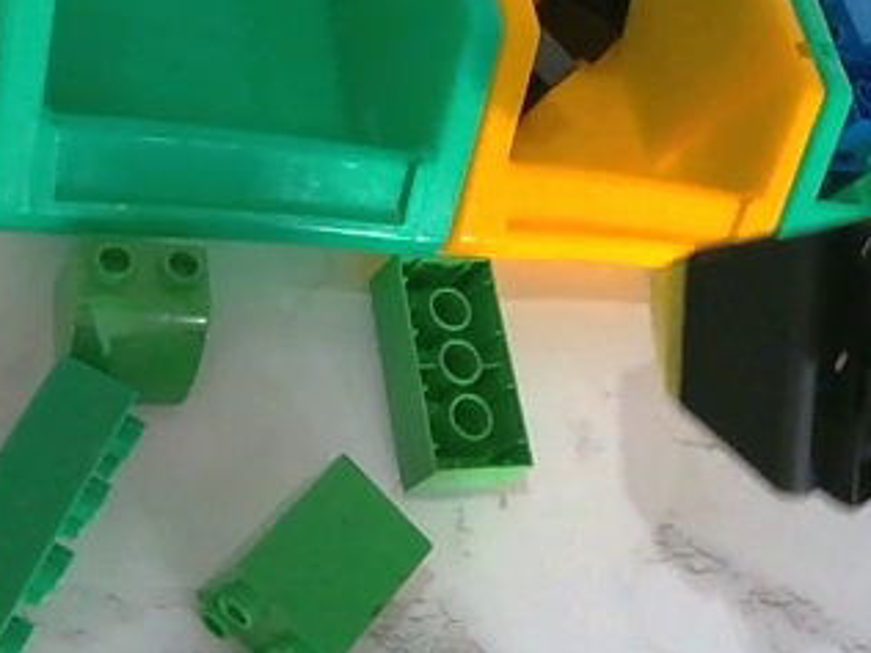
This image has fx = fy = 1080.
Operator: Would moving the long green brick at (39,491) a bit to the left, as the camera sees it, bring it sideways closer to the green lego at (296,596)?
Robot: no
Operator: If the green lego at (296,596) and the long green brick at (39,491) were packed in a box in reverse order from how the photo shows them, which side would the green lego at (296,596) be on, left or right?
Robot: left
Operator: If paint floods the photo upward from the bottom, does the green lego at (296,596) stay clear of it longer than the long green brick at (39,491)?
Robot: no
Operator: If the robot turned its wrist camera as little as possible so that the orange-yellow bin at (665,152) ended up dead centre, would it turn left or right?
Robot: right
